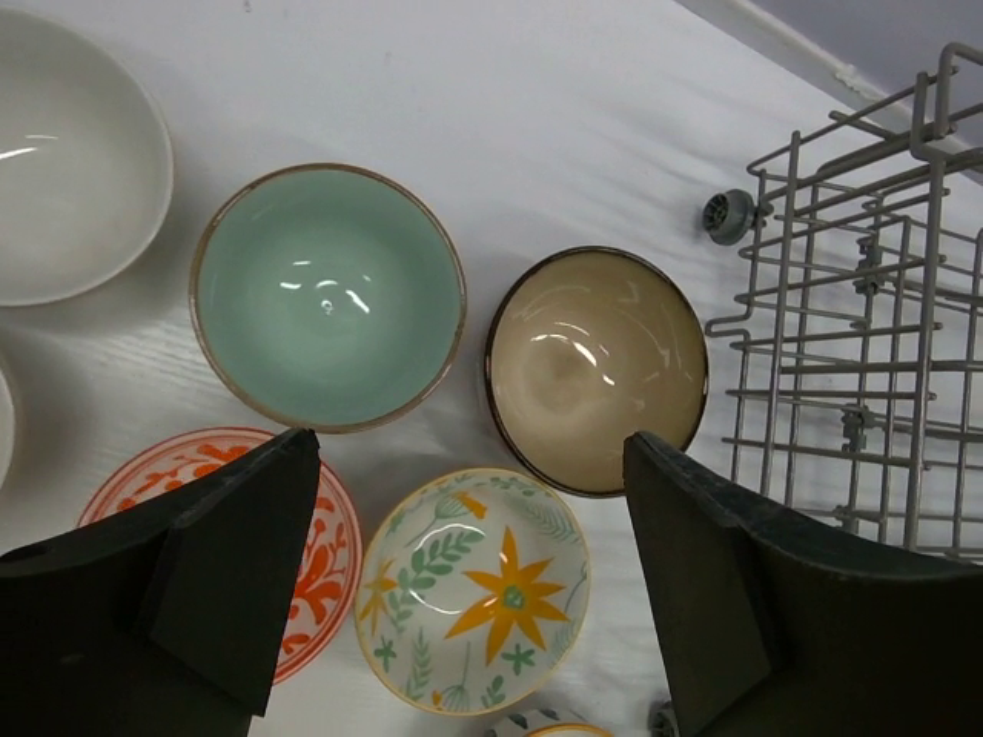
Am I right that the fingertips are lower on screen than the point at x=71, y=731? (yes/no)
no
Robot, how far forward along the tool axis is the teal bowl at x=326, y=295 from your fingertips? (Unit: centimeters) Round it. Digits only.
15
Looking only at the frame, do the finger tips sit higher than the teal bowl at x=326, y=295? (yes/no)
no
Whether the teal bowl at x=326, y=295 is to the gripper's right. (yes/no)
no
